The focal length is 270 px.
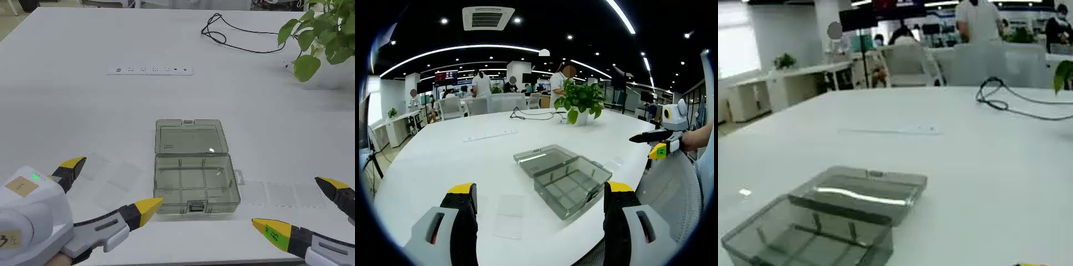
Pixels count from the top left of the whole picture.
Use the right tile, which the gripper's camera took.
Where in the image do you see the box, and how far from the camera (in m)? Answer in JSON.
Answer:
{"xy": [808, 253], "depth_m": 0.279}

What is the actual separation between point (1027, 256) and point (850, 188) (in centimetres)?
25.6

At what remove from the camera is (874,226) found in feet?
0.913

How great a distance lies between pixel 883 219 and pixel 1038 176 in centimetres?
27.9

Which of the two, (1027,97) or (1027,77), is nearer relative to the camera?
(1027,97)

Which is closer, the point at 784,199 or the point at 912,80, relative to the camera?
the point at 784,199

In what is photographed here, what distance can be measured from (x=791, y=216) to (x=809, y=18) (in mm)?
6818

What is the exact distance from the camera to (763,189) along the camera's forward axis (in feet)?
1.450

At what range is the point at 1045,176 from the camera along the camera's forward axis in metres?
0.389

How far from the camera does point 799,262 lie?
0.265m

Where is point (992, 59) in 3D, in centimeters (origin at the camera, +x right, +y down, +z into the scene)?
(45.8, -33.9, 116.6)

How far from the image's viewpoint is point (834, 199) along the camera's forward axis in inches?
13.64

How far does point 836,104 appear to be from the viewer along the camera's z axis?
109.4 centimetres

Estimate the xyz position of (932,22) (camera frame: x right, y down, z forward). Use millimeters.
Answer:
(833, -2321, 5277)

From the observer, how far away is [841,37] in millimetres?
4199

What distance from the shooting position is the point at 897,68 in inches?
91.70

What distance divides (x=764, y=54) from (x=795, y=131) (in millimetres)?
5295

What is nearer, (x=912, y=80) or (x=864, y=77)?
(x=912, y=80)
